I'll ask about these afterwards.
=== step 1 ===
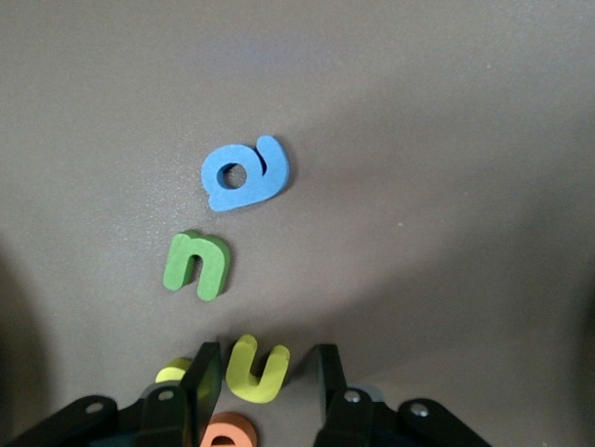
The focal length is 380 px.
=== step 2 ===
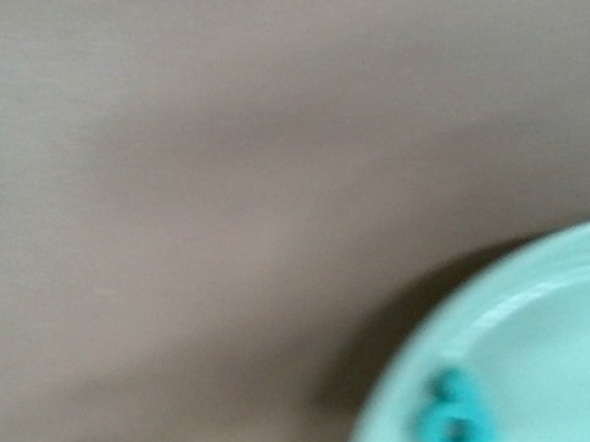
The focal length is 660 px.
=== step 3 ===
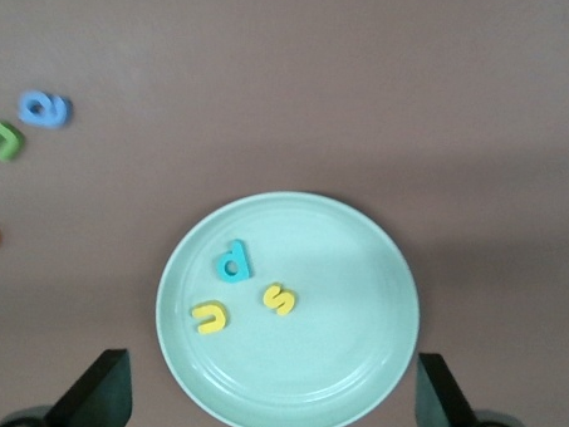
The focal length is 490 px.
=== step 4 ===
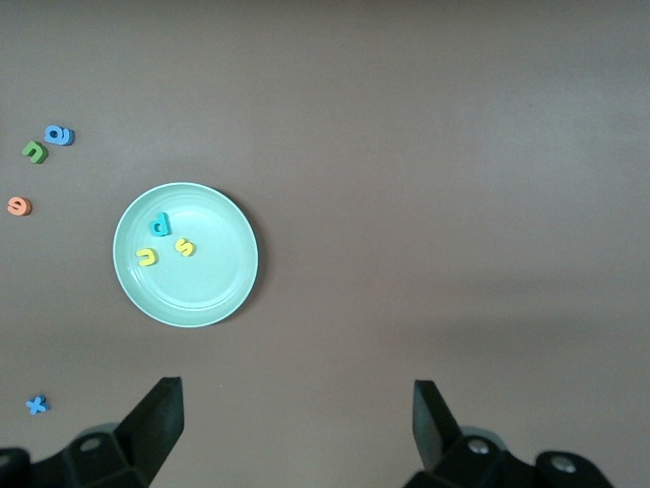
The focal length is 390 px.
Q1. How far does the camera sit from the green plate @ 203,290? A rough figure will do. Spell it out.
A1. fifty-five centimetres

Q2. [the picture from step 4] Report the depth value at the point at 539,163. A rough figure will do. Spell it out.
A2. fifty-three centimetres

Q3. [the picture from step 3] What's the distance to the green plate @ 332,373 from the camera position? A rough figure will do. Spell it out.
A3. forty centimetres

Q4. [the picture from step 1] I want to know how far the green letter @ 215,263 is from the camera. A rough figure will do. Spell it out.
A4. fifteen centimetres

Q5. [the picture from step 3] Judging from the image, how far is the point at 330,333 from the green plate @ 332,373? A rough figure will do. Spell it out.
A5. three centimetres

